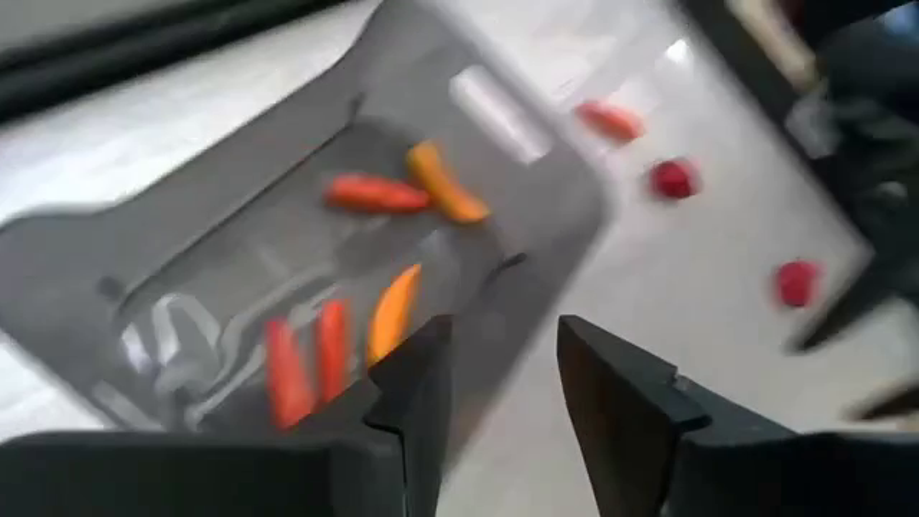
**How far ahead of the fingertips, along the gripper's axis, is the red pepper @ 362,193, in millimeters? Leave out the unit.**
145

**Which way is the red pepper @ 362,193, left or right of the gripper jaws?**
left

